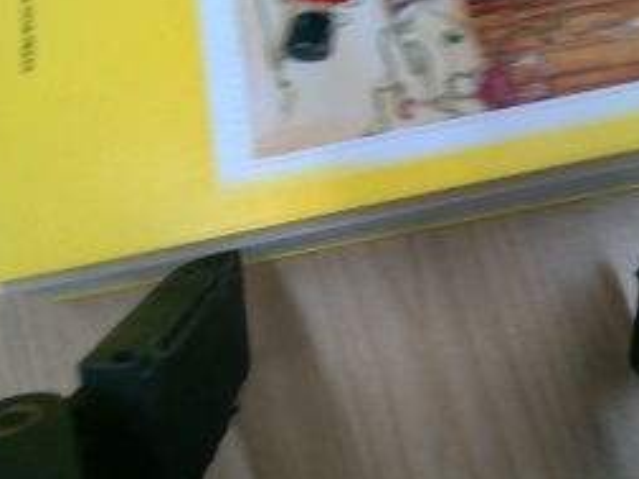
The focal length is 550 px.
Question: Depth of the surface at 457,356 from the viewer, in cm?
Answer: It's 10.2 centimeters away.

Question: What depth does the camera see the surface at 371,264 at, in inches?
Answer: About 4.2 inches from the camera.

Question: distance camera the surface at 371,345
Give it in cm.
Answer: About 10.4 centimeters.

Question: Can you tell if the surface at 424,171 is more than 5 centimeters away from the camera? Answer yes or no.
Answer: Yes.

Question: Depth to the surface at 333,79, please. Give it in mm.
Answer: Somewhere near 99 millimeters.

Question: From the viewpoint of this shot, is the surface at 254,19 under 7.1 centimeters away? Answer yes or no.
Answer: No.

